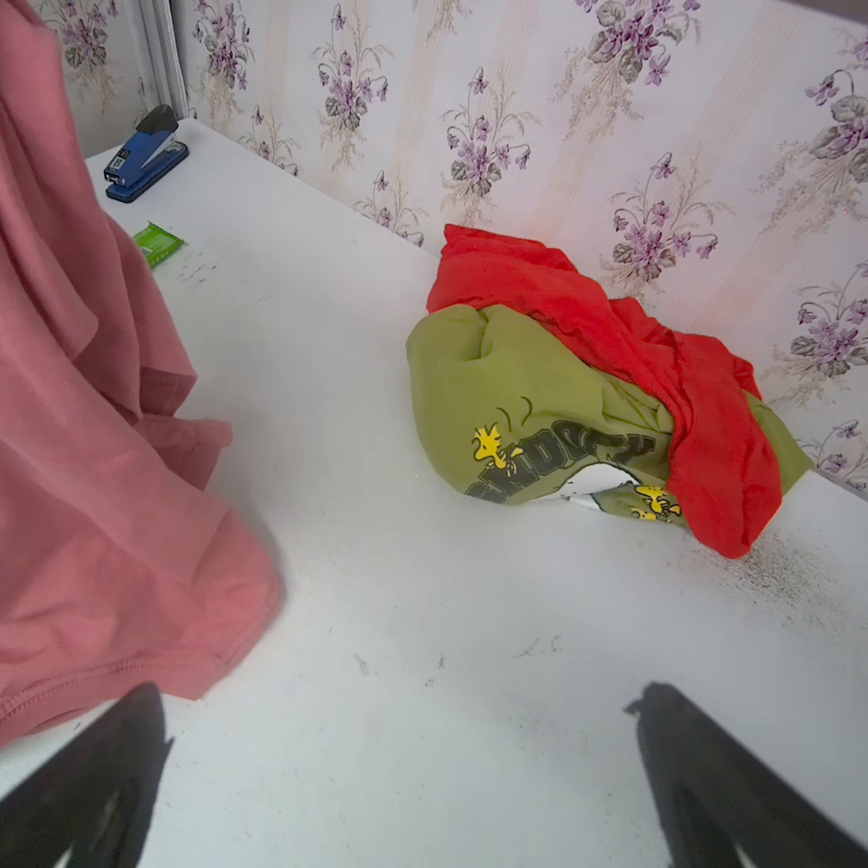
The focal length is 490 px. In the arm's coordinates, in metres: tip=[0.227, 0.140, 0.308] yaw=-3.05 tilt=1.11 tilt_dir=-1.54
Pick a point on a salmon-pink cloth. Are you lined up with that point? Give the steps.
Salmon-pink cloth: at (0, 345)
Where the gripper would land if it went straight down: (337, 788)
Error right in the picture ≈ -0.134 m
Error up in the picture ≈ 0.109 m
Picture right, in the arm's axes = (cos(yaw), sin(yaw)) = (cos(-3.05), sin(-3.05)) = (-0.996, -0.091)
Picture up, in the arm's axes = (-sin(yaw), cos(yaw)) = (0.091, -0.996)
Move = error right · picture right + error up · picture up = -0.134 · (-0.996, -0.091) + 0.109 · (0.091, -0.996) = (0.143, -0.096) m
New position = tip + move = (0.227, 0.140) + (0.143, -0.096) = (0.370, 0.044) m
Length of the move = √(0.143² + (-0.096)²) = 0.172 m
Lined up (within 0.02 m)? 0.172 ≥ 0.02, so no
